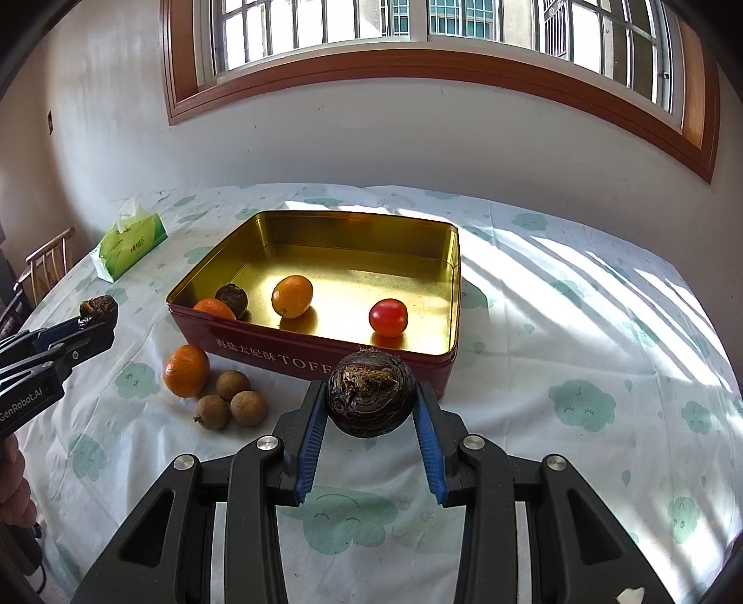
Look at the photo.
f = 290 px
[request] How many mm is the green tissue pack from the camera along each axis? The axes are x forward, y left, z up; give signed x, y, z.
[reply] (344, 386, 139)
